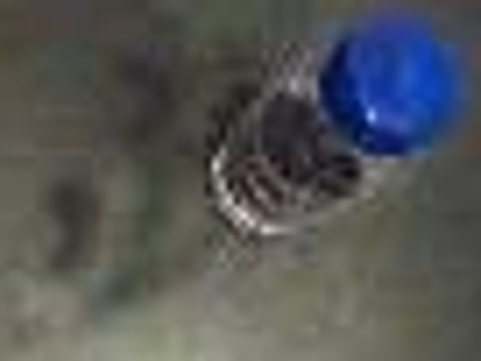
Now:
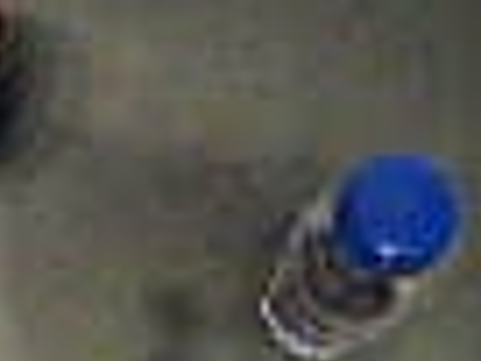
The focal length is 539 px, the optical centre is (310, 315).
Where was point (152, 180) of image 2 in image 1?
[116, 15]
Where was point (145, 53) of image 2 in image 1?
out of view
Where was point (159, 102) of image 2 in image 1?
out of view
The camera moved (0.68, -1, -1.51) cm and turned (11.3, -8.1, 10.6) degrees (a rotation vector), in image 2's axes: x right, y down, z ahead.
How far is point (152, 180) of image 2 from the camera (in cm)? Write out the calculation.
In image 1: (116, 15)
Lens distortion: too large to triangulate
Estimated depth ≈ 37.7 cm
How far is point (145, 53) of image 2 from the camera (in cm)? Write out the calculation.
In image 1: out of view, so can't triangulate
Estimated depth ≈ 40.2 cm
